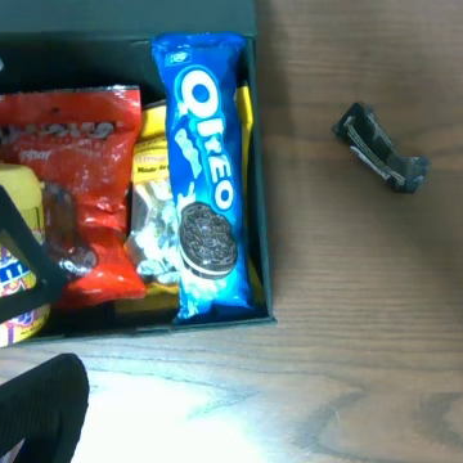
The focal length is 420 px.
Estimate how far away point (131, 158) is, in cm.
28.4
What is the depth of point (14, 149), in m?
0.275
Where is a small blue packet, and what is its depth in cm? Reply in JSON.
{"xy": [194, 57], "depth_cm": 24.9}
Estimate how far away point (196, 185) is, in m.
0.245
